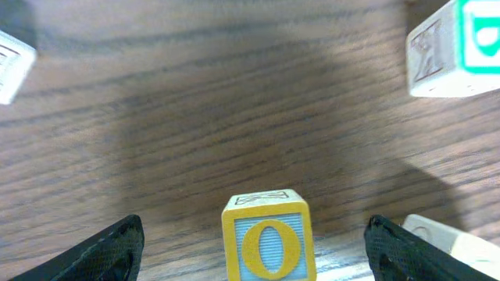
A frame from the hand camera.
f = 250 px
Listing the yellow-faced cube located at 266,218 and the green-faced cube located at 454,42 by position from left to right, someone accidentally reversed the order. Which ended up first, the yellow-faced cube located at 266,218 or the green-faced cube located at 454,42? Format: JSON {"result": "the green-faced cube"}
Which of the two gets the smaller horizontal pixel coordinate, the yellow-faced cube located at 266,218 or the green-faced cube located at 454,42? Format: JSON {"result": "the yellow-faced cube"}
